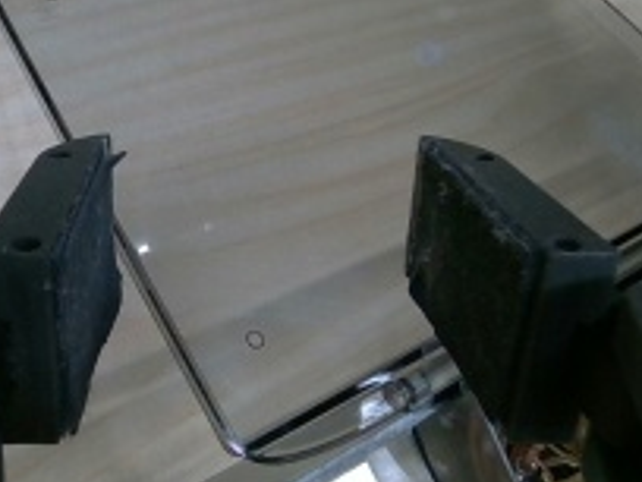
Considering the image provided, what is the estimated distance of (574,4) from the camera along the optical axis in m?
0.258

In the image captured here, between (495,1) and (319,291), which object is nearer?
(319,291)

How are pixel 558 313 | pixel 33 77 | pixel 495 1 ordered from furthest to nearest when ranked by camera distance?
pixel 495 1 → pixel 33 77 → pixel 558 313

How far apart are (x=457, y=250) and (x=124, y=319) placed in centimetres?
7.6

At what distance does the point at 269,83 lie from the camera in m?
0.176

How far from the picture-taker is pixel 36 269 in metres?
0.068

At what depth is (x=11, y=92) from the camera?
13.8 cm

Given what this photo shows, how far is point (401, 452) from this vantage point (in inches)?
6.53

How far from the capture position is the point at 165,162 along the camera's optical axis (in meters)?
0.154

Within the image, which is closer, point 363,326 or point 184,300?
point 184,300

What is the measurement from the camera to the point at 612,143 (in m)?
0.245

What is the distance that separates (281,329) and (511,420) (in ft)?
0.260

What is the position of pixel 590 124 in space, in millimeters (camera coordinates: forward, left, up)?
(241, -89, 40)

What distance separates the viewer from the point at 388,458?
0.537 ft

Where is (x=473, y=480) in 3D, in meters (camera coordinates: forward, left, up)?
(0.173, -0.035, -0.056)

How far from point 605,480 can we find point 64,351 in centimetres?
5.8
